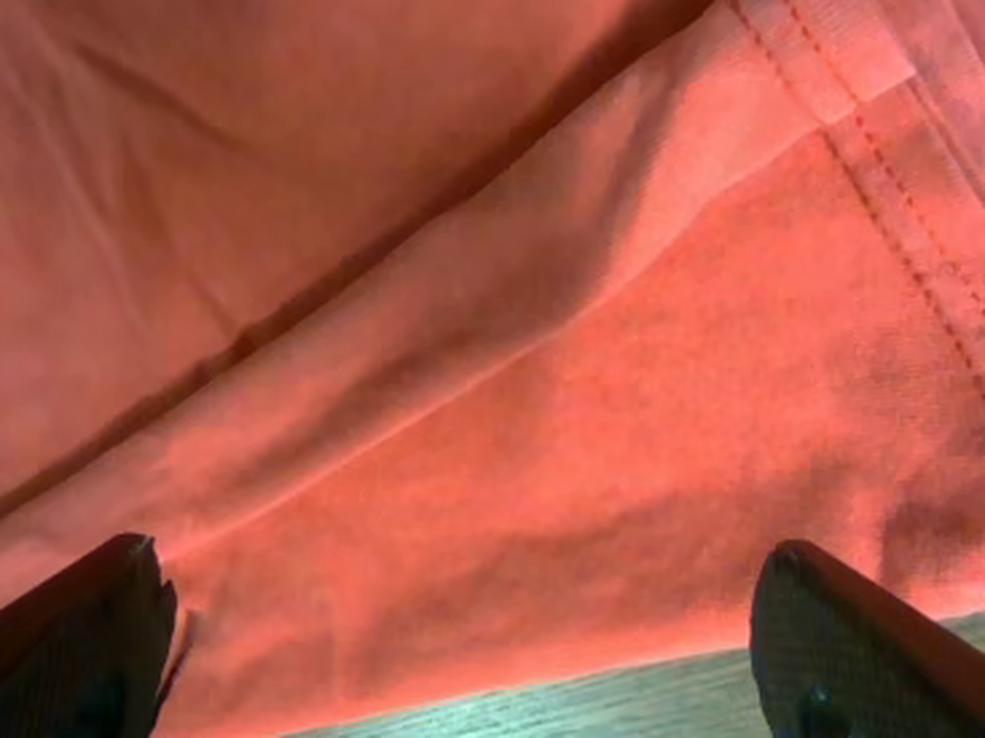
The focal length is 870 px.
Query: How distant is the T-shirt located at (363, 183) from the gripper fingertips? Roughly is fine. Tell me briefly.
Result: About 4 in straight-line.
